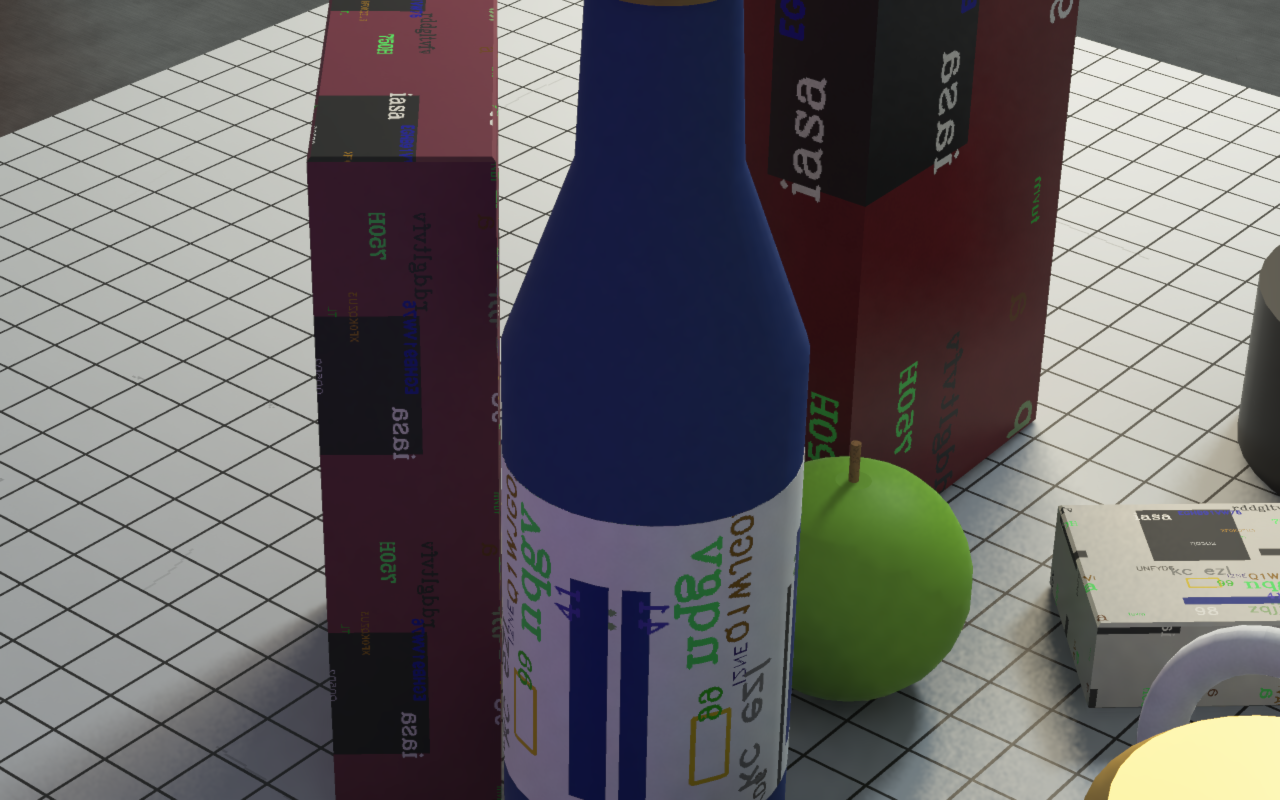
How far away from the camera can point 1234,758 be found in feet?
1.511

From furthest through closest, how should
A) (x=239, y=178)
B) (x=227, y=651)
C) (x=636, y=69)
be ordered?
(x=239, y=178) > (x=227, y=651) > (x=636, y=69)

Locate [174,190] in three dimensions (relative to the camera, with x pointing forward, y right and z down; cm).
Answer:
(91.0, -15.1, -6.8)

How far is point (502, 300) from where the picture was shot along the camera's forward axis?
0.850 m

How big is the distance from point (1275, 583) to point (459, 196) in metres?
0.238

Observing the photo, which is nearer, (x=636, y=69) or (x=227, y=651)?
(x=636, y=69)

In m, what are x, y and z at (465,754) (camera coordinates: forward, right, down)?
(0.634, -0.039, 0.080)

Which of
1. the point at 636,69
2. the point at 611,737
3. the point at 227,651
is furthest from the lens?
the point at 227,651

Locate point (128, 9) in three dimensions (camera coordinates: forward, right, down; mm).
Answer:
(2970, -540, -412)

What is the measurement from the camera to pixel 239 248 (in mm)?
876

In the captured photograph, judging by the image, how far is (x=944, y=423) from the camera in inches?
29.36

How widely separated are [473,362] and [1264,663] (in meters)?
0.171

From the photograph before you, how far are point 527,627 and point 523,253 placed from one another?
33.2 centimetres

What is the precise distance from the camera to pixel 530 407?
531 millimetres

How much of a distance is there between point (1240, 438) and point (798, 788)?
0.204 meters

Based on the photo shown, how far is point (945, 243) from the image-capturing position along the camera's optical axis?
2.337 ft

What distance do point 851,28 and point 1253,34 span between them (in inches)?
94.81

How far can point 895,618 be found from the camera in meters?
0.646

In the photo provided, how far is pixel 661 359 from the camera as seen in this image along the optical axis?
51.7 cm

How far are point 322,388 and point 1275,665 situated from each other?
202 mm

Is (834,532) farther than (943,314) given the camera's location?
No

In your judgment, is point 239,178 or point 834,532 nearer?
point 834,532

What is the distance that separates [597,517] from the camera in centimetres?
53.2
